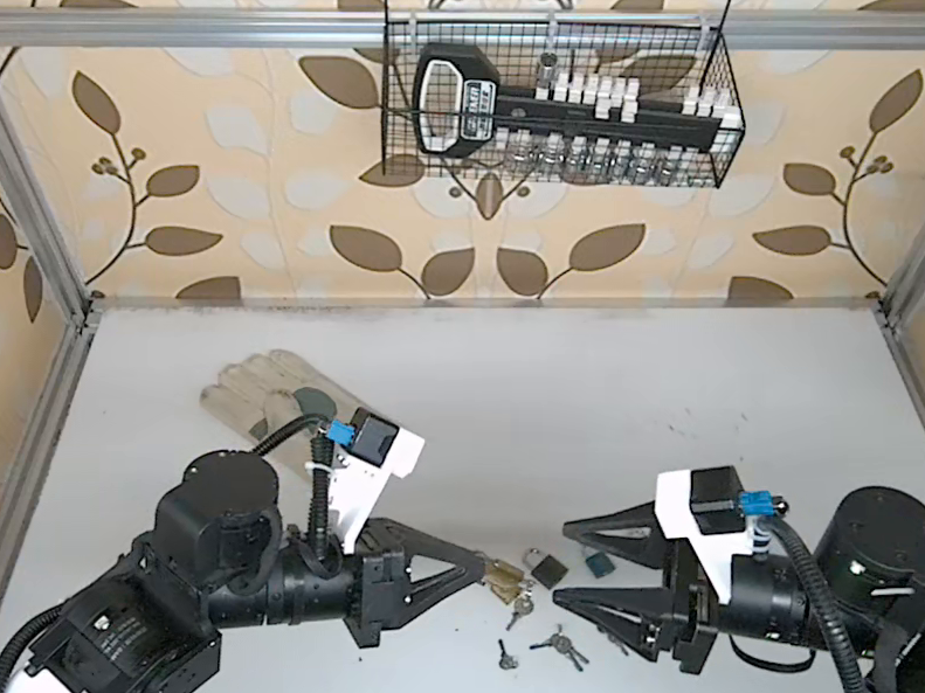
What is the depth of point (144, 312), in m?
1.231
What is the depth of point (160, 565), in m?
0.513
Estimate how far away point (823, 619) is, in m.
0.407
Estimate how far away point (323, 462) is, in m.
0.564
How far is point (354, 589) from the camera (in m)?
0.561
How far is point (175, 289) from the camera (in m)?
1.266
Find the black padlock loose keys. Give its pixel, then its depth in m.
(561, 642), 0.907 m
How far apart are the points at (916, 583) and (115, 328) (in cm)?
106.4
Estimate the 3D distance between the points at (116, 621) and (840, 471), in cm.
88.1
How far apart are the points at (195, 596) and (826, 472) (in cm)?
82.8
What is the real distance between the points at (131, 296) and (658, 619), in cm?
98.3
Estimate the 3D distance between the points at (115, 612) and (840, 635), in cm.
38.7
